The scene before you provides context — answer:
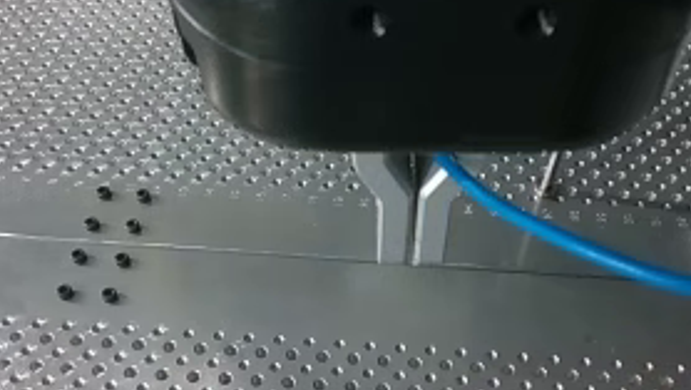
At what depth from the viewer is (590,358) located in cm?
49.0

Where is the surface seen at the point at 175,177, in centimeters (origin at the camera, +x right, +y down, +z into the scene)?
(-13.3, -1.4, 59.2)

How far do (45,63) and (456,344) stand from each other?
44.2 centimetres

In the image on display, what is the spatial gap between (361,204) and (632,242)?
202 millimetres

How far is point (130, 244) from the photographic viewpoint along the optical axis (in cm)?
54.7

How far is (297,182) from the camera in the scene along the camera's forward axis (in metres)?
0.59

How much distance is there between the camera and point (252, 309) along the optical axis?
1.679 feet

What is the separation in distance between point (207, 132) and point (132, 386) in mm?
229

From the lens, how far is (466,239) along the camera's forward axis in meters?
0.55

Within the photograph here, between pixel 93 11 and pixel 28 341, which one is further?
pixel 93 11

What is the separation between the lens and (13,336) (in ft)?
1.63

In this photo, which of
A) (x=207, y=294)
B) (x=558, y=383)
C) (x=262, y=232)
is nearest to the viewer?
(x=558, y=383)

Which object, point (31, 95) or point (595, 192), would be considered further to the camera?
point (31, 95)

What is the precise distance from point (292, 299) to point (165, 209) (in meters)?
0.13

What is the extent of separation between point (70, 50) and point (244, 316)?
0.33m

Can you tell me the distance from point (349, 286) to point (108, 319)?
0.534 ft

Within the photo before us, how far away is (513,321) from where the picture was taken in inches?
19.98

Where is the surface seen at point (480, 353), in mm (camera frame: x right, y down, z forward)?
(88, 104, 491)

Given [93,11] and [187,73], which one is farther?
[93,11]

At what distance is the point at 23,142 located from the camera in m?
0.61

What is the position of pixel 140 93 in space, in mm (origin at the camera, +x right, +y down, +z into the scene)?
(-176, -88, 655)

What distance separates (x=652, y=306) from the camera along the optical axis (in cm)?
51.7

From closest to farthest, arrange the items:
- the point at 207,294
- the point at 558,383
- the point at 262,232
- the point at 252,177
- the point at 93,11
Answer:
the point at 558,383 < the point at 207,294 < the point at 262,232 < the point at 252,177 < the point at 93,11
